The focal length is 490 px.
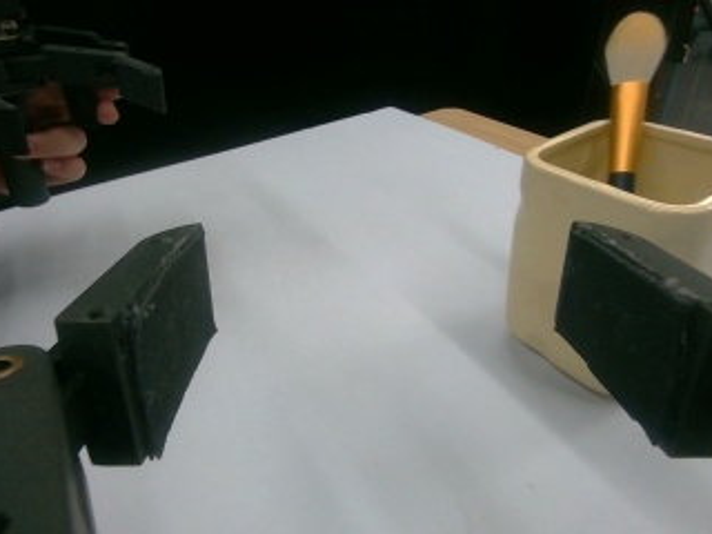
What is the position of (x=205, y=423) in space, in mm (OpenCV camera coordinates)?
(-78, 82, 250)

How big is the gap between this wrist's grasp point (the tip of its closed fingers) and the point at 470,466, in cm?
14.3

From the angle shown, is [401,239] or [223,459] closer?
[223,459]

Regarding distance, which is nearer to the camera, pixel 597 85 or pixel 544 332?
pixel 544 332

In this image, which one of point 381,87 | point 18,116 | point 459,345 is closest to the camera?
point 18,116

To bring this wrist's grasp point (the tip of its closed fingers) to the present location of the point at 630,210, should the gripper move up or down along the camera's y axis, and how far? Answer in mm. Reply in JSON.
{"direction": "up", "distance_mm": 28}

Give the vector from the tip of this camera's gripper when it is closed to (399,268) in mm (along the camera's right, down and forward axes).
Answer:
(24, -6, 240)

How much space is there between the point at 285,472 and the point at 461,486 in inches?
3.13

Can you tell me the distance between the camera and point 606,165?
264 millimetres

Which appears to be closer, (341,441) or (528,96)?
(341,441)

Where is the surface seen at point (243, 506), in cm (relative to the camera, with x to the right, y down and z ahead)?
(-4.9, 10.5, 21.1)

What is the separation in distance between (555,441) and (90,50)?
0.336 meters

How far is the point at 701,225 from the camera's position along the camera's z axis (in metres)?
0.181

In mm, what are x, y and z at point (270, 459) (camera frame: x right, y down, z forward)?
(-41, 92, 230)

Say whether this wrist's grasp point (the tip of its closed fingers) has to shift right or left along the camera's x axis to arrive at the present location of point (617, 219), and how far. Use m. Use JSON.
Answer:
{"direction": "right", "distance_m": 0.096}

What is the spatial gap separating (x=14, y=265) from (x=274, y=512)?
329mm

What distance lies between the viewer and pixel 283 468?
226mm

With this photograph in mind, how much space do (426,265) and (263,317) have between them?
4.77 inches

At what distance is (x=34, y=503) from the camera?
0.143 feet

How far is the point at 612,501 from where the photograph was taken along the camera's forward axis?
0.200 m

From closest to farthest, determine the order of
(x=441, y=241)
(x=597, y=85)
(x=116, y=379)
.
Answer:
(x=116, y=379)
(x=441, y=241)
(x=597, y=85)

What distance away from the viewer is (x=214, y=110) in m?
0.780

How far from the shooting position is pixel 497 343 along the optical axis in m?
0.282

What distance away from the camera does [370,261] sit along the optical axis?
1.190 ft

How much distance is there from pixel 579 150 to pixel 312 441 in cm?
19.9

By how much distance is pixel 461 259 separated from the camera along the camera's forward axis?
0.355 meters

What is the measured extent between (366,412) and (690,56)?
169.1cm
